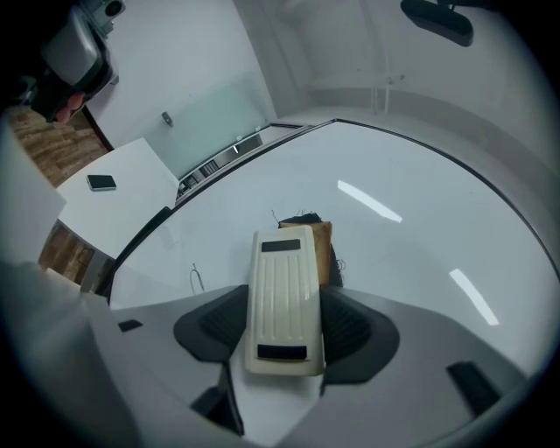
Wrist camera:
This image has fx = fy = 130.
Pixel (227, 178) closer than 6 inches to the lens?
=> No.
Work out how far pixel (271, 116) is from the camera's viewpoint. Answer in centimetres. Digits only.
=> 179.7
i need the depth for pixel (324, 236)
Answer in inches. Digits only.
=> 4.3
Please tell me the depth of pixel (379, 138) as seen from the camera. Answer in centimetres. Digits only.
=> 22.2
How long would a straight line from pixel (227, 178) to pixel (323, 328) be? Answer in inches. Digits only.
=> 12.0
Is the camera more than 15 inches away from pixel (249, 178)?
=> No.
